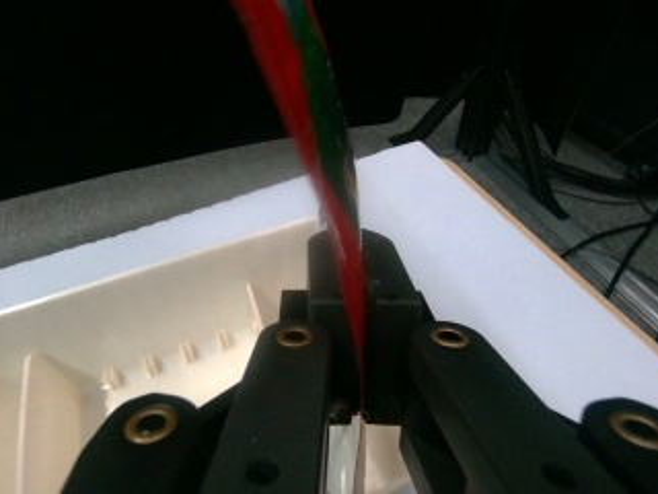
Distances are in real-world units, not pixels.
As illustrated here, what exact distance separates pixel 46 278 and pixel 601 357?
0.42 metres

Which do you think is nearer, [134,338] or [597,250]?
[134,338]

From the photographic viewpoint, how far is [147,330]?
26.9cm

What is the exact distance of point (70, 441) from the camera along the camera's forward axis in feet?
0.81

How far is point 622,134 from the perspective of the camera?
1212 mm

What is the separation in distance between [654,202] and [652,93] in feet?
1.16

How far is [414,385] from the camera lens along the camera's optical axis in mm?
75

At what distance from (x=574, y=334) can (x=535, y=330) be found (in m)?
0.03

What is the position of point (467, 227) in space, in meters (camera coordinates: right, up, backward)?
(0.118, 0.017, -0.391)

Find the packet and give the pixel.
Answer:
(319, 134)

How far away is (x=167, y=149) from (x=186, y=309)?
107.0 centimetres

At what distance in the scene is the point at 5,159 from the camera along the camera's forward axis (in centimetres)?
107.6

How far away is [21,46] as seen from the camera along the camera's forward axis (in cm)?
91.2

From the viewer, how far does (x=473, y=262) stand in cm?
36.5

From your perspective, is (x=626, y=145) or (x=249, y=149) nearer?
(x=626, y=145)

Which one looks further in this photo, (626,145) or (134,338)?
(626,145)

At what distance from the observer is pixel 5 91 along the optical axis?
37.93 inches

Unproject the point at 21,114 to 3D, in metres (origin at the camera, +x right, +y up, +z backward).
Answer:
(-0.732, 0.316, -1.012)
